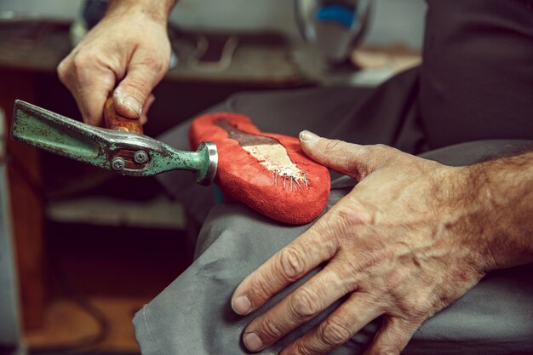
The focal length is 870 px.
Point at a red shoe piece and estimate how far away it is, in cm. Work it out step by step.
Pixel: (264, 168)
Edges: (194, 119), (322, 209)
Size in pixels = √((322 − 194)² + (209 − 119)²) = 156 px
Physical size ≈ 11.6 cm
Depth = focal length × physical size ÷ size in pixels = 870 × 11.6 ÷ 156 = 64.7 cm
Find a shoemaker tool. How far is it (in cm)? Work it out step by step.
Pixel: (110, 143)
Edges: (13, 121), (215, 168)
Size in pixels = √((215 − 13)² + (168 − 121)²) = 207 px
Physical size ≈ 14.9 cm
Depth = focal length × physical size ÷ size in pixels = 870 × 14.9 ÷ 207 = 62.6 cm
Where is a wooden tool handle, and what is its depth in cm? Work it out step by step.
Pixel: (119, 119)
Edges: (104, 109), (141, 134)
Size in pixels = √((141 − 104)² + (134 − 109)²) = 45 px
Physical size ≈ 3.5 cm
Depth = focal length × physical size ÷ size in pixels = 870 × 3.5 ÷ 45 = 67.7 cm
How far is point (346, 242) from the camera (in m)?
0.617
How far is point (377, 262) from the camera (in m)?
0.616
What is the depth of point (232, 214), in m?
0.651
